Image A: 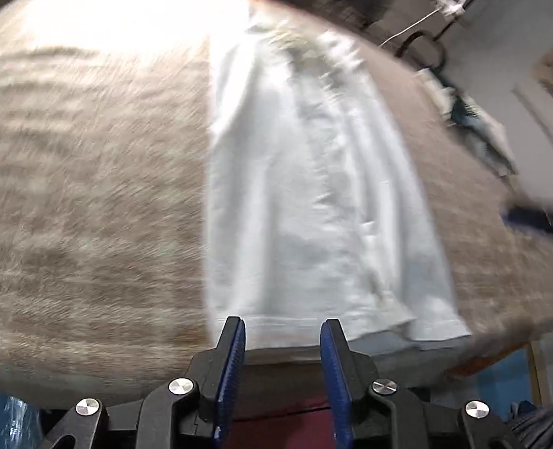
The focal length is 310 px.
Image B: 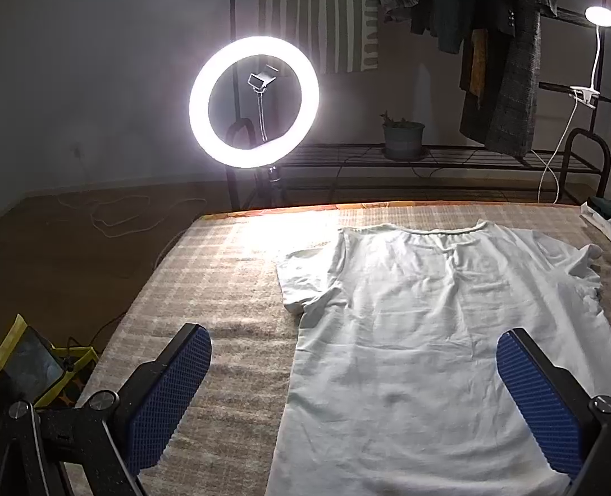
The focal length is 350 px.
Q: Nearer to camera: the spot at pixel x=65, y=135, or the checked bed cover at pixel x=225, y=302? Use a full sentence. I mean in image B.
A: Between the spot at pixel x=65, y=135 and the checked bed cover at pixel x=225, y=302, the one that comes first in depth is the checked bed cover at pixel x=225, y=302.
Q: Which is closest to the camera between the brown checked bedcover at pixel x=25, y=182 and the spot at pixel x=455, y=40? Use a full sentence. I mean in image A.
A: Checking the brown checked bedcover at pixel x=25, y=182 against the spot at pixel x=455, y=40, the one with less depth is the brown checked bedcover at pixel x=25, y=182.
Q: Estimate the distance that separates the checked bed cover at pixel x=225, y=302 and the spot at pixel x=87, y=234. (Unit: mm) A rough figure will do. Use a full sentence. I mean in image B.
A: A straight line from the checked bed cover at pixel x=225, y=302 to the spot at pixel x=87, y=234 would be 1265 millimeters long.
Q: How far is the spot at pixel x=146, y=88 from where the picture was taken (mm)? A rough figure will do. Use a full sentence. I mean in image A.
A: The spot at pixel x=146, y=88 lies at roughly 241 millimeters from the camera.
